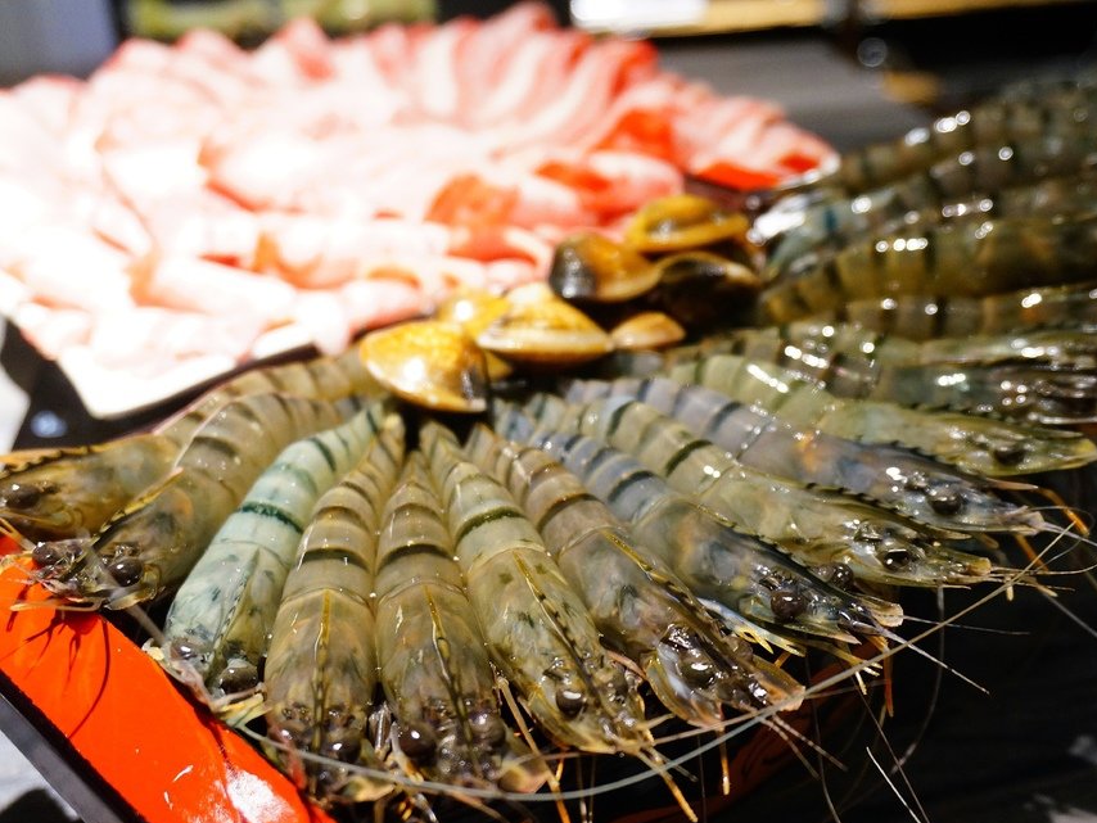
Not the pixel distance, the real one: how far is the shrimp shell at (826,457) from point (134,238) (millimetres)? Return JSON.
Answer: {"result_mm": 286}
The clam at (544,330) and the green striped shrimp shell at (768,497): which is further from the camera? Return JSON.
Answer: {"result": "clam"}
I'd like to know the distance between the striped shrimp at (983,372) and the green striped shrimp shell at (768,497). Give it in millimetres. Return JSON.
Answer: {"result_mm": 84}
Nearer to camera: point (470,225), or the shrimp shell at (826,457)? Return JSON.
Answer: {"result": "shrimp shell at (826,457)"}
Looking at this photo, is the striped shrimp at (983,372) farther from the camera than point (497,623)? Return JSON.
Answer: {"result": true}
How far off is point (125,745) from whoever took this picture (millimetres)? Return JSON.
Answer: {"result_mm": 287}
